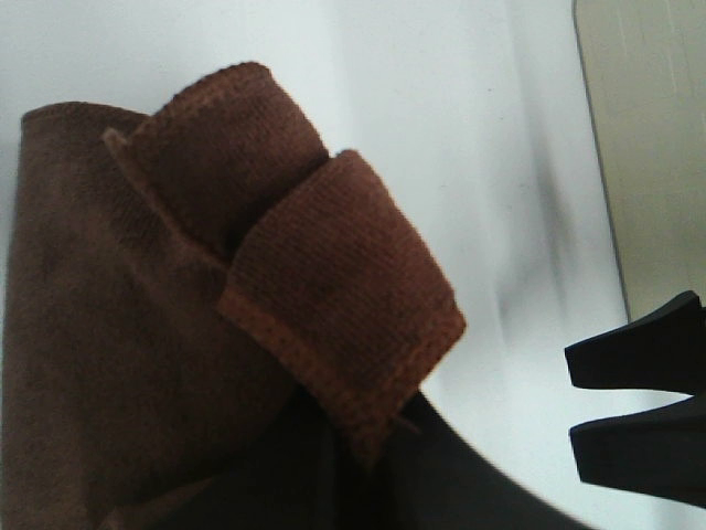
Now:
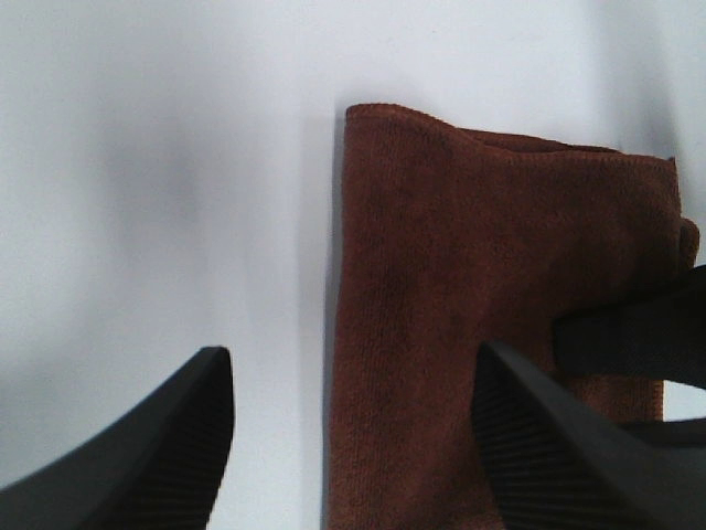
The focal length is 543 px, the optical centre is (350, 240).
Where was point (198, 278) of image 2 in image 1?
out of view
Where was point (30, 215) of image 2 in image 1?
out of view
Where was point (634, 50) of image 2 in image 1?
[377, 103]
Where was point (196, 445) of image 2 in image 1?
on the gripper
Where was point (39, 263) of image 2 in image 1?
out of view
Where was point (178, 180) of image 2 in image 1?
out of view
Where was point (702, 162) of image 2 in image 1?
[445, 208]
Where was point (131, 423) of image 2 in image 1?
on the gripper
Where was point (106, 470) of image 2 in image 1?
on the gripper
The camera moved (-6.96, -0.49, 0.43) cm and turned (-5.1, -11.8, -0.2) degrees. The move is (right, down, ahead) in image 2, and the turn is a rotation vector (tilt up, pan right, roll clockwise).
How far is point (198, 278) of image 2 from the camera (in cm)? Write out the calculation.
Match in image 1: out of view, so can't triangulate
Estimated depth ≈ 19.0 cm
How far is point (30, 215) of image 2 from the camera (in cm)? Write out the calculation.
Match in image 1: out of view, so can't triangulate
Estimated depth ≈ 17.1 cm
